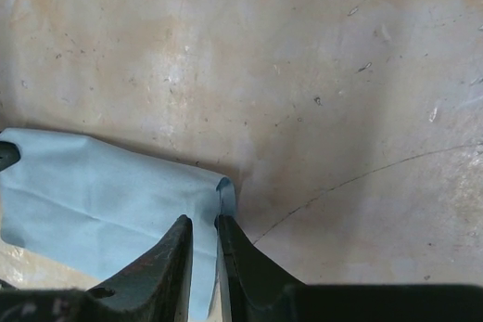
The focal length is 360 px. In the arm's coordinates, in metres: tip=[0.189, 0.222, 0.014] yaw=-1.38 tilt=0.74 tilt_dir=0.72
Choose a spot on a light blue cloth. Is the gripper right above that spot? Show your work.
Light blue cloth: pixel (87, 202)
Where the gripper would land: (207, 221)
Error right in the picture: about -0.063 m
Error up in the picture: about -0.001 m
Picture right, in the arm's axes = (cos(yaw), sin(yaw)) = (cos(-1.38), sin(-1.38)) = (0.190, -0.982)
Picture up, in the arm's axes = (-sin(yaw), cos(yaw)) = (0.982, 0.190)
Move = error right * picture right + error up * picture up = -0.063 * (0.190, -0.982) + (-0.001) * (0.982, 0.190) = (-0.013, 0.062) m
New position = tip + move = (0.189, 0.222) + (-0.013, 0.062) = (0.176, 0.284) m
Length of the move = sqrt((-0.013)^2 + 0.062^2) = 0.063 m
Lined up (within 0.02 m)? 0.063 >= 0.02, so no
